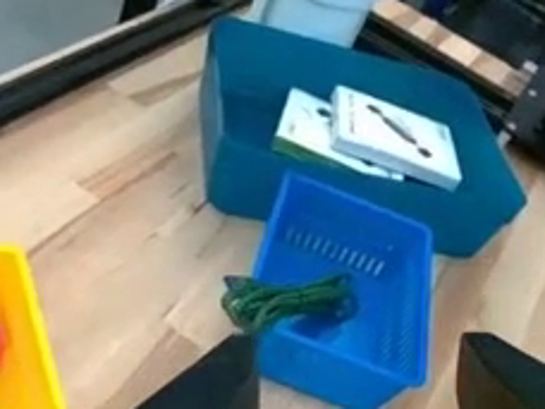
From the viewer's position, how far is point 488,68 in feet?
3.140

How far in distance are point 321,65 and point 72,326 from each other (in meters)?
0.358

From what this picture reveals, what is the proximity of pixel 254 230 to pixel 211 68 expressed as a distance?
13.8cm

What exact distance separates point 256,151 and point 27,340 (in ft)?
0.713

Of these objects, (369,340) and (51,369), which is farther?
(369,340)

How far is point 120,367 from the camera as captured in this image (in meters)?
0.450

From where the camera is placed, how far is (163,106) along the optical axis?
665 millimetres

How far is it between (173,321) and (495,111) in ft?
1.663

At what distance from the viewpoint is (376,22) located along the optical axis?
90.6 centimetres

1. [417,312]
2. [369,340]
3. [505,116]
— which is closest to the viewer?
[417,312]

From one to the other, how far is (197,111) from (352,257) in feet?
0.654

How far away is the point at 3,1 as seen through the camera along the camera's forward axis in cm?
226.8

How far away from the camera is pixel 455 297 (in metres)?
0.604

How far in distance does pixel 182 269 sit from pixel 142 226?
0.046 m

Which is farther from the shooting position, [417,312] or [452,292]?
[452,292]

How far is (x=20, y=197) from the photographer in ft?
1.723

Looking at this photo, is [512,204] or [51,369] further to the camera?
[512,204]

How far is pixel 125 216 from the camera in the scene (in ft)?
1.792

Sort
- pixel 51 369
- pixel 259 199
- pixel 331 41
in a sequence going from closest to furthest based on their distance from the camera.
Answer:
pixel 51 369, pixel 259 199, pixel 331 41

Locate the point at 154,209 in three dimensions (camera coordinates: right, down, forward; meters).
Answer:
(-0.085, 0.004, 0.563)

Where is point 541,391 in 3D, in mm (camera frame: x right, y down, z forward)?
(30, 21, 83)

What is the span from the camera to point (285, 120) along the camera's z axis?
2.190 ft

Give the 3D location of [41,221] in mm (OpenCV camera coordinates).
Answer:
(-151, 11, 515)
